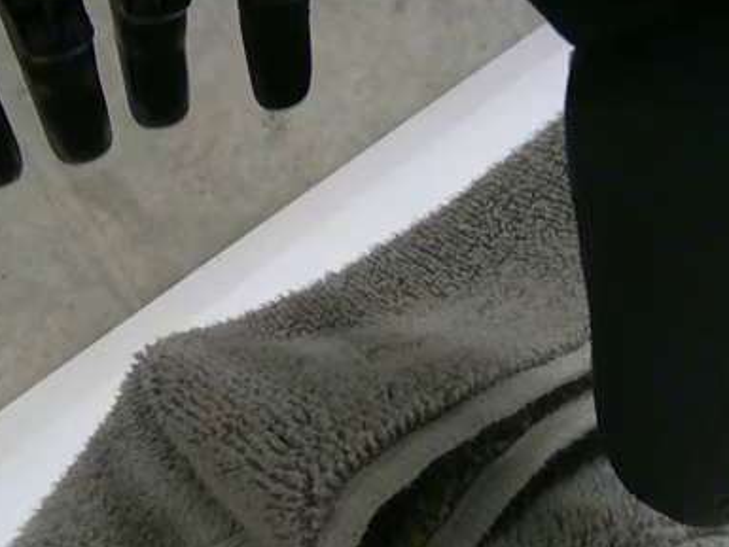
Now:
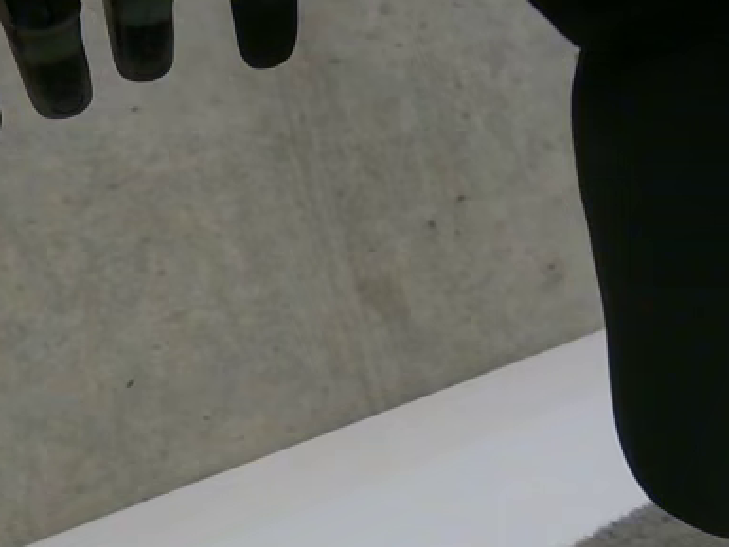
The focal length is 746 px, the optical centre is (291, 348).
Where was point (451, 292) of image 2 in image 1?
[176, 168]
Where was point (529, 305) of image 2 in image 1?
[261, 162]
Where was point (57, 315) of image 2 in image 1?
out of view
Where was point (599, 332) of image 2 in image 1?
[337, 171]
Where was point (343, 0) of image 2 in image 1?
out of view
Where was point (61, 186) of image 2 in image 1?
out of view
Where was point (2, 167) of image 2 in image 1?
out of view
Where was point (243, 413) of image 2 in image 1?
out of view
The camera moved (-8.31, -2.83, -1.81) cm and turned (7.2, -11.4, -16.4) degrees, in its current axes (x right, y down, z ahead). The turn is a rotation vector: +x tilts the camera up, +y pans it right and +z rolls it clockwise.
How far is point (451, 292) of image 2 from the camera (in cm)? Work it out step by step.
Same point in image 1: (176, 168)
Lens distortion: small
Without the rotation = (176, 168) rotated by (-7.2, 11.4, 16.4) degrees = (365, 261)
Parallax in x = 365 − 451 = -86 px
Pixels from centre = 365 − 291 = 74 px
Depth = (focal length × move right − pixels from centre × move ahead) / parallax = (746 × (-8.31) − 74 × (-1.81)) / (-86) = (-6199.26 − (-133.94)) / (-86) = -6065.32 / (-86) = 70.5 cm
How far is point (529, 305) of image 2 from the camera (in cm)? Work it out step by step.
Same point in image 1: (261, 162)
Lens distortion: small
Without the rotation = (261, 162) rotated by (-7.2, 11.4, 16.4) degrees = (448, 276)
Parallax in x = 448 − 529 = -81 px
Pixels from centre = 448 − 291 = 157 px
Depth = (focal length × move right − pixels from centre × move ahead) / parallax = (746 × (-8.31) − 157 × (-1.81)) / (-81) = (-6199.26 − (-284.17)) / (-81) = -5915.09 / (-81) = 73.0 cm
